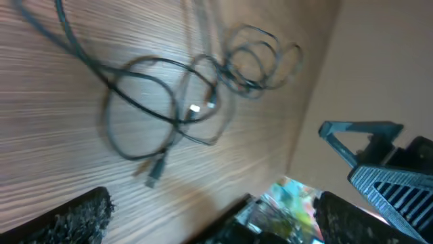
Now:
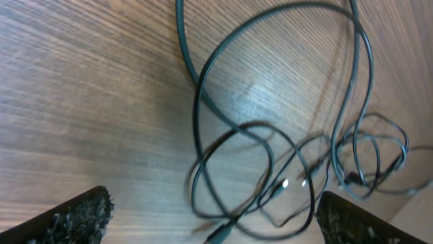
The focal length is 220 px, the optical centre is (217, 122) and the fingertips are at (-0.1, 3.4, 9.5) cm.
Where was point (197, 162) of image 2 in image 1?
[103, 112]
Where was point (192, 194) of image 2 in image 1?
[113, 143]
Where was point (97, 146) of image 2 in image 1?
out of view
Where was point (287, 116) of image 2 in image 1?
[163, 50]
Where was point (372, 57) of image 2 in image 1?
out of view
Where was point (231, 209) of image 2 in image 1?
[158, 146]
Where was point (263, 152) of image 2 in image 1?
[159, 88]
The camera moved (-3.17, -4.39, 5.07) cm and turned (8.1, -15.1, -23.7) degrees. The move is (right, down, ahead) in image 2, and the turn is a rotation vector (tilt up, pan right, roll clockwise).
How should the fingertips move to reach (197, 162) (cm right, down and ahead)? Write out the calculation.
Same point in image 1: (103, 112)
Lens distortion: small
With the camera's turn undone = (103, 112) rotated by (-8.1, 15.1, 23.7) degrees = (174, 112)
Shift in y = 112 - 162 = -50 px
Pixels from centre = 112 - 122 = -10 px
Depth = (focal length × move down - pixels from centre × move ahead) / shift = (220 × (-4.39) - (-10) × 5.07) / (-50) = (-965.8 - (-50.7)) / (-50) = -915.1 / (-50) = 18.3 cm
Right of the camera = (x - centre x) × depth / focal length = (197 - 217) × 18.3 / 220 = -1.7 cm
Down from the camera = (y - centre y) × depth / focal length = (162 - 122) × 18.3 / 220 = 3.3 cm
From the fingertips = (right, down, depth) - fingertips = (-1.7, 3.3, 18.3) - (-0.1, 3.4, 9.5) = (-1.6, -0.1, 8.8) cm
Would the fingertips close on that exact spot? no
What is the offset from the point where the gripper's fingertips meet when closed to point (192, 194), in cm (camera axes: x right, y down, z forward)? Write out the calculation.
Same point in image 1: (113, 143)
Lens distortion: small
With the camera's turn undone = (113, 143) rotated by (-8.1, 15.1, 23.7) degrees = (170, 142)
Shift in y = 142 - 194 = -52 px
Pixels from centre = 142 - 122 = 20 px
Depth = (focal length × move down - pixels from centre × move ahead) / shift = (220 × (-4.39) - 20 × 5.07) / (-52) = (-965.8 - 101.4) / (-52) = -1067.2 / (-52) = 20.5 cm
Right of the camera = (x - centre x) × depth / focal length = (192 - 217) × 20.5 / 220 = -2.3 cm
Down from the camera = (y - centre y) × depth / focal length = (194 - 122) × 20.5 / 220 = 6.7 cm
From the fingertips = (right, down, depth) - fingertips = (-2.3, 6.7, 20.5) - (-0.1, 3.4, 9.5) = (-2.2, 3.3, 11.0) cm
Would the fingertips close on that exact spot? no
